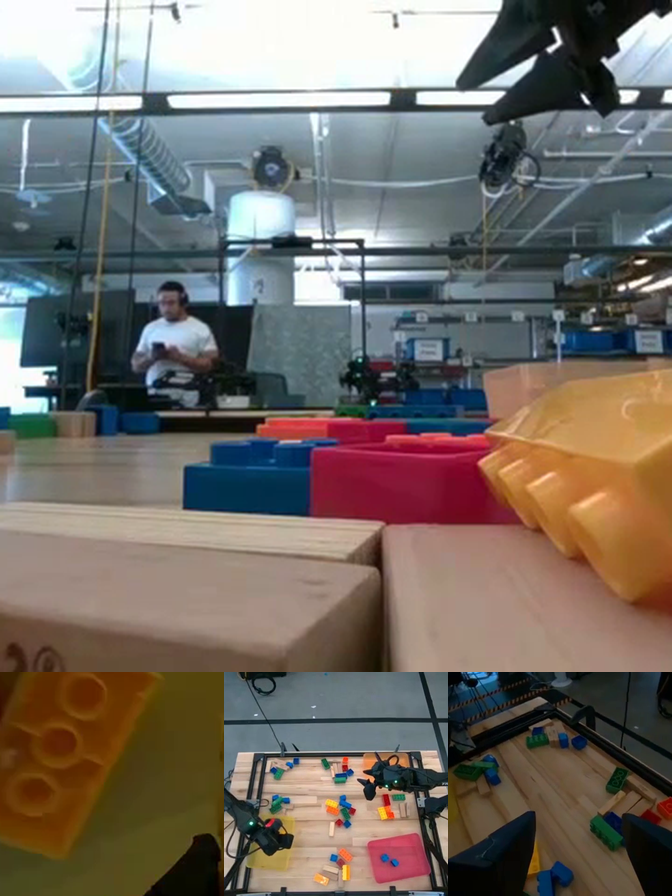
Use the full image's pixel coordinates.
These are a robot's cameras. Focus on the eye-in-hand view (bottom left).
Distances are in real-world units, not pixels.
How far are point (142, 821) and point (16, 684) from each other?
0.211ft

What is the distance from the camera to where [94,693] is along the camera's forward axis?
125 millimetres

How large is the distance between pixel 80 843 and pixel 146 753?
41 mm

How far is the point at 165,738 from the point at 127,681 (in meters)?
0.033

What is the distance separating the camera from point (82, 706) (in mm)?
125

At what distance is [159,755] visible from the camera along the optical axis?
0.155 metres

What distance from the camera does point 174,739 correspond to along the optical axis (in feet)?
0.503

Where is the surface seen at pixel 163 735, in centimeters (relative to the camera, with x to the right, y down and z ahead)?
(1.9, -1.8, 15.2)

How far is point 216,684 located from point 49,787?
0.069 meters

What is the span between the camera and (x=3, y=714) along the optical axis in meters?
0.127

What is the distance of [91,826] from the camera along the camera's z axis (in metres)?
0.160

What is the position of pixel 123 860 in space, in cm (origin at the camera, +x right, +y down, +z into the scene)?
(0.5, 3.0, 16.7)

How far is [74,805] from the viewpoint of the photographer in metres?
0.136

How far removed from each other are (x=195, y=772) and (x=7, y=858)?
7.3cm

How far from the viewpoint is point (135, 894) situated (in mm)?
173

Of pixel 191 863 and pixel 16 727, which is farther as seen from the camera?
pixel 16 727

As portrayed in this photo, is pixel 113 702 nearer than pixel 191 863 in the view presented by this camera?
No

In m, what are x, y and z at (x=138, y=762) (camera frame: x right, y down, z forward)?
(0.010, -0.008, 0.155)

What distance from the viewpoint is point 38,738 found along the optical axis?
127mm
